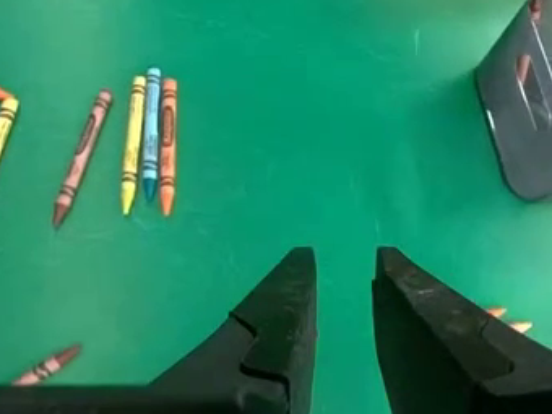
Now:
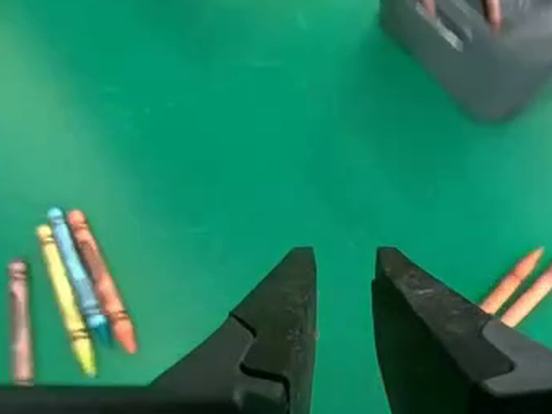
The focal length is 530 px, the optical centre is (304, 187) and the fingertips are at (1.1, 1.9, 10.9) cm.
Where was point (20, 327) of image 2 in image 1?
[86, 144]
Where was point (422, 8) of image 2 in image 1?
[519, 79]
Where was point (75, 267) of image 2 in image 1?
[152, 122]
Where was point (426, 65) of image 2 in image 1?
[494, 124]
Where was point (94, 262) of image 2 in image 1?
[170, 127]
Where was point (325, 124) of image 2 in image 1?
[396, 126]
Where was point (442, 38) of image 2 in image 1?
[526, 108]
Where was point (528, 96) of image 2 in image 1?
out of view
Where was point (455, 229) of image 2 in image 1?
[451, 263]
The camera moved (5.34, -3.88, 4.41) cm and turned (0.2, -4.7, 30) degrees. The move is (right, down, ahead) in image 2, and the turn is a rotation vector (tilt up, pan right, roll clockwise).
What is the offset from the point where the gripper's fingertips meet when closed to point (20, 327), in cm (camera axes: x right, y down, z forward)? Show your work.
Match in image 1: (86, 144)
Lens distortion: small
With the camera's turn undone = (86, 144) rotated by (-0.2, 4.7, -30) degrees = (141, 247)
Shift in x = 141 - 20 = 121 px
Pixels from centre = 141 - 304 = -163 px
Depth = (focal length * move right - pixels from centre * move ahead) / shift = (530 * 5.34 - (-163) * 4.41) / 121 = (2830.2 - (-718.83)) / 121 = 3549.03 / 121 = 29.3 cm
Right of the camera ~ -15.9 cm
Down from the camera ~ 7.8 cm
Offset = (right, down, depth) - fingertips = (-15.9, 7.8, 29.3) - (1.1, 1.9, 10.9) = (-17.0, 5.9, 18.4) cm
Would closing now pinch that exact spot? no
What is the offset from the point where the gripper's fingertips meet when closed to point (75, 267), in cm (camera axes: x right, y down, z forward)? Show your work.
Match in image 1: (152, 122)
Lens distortion: small
With the camera's turn undone = (152, 122) rotated by (-0.2, 4.7, -30) degrees = (185, 197)
Shift in x = 185 - 75 = 110 px
Pixels from centre = 185 - 304 = -119 px
Depth = (focal length * move right - pixels from centre * move ahead) / shift = (530 * 5.34 - (-119) * 4.41) / 110 = (2830.2 - (-524.79)) / 110 = 3354.99 / 110 = 30.5 cm
Right of the camera = (x - centre x) * depth / focal length = (75 - 304) * 30.5 / 530 = -13.2 cm
Down from the camera = (y - centre y) * depth / focal length = (267 - 187) * 30.5 / 530 = 4.6 cm
Offset = (right, down, depth) - fingertips = (-13.2, 4.6, 30.5) - (1.1, 1.9, 10.9) = (-14.3, 2.7, 19.6) cm
Would closing now pinch that exact spot? no
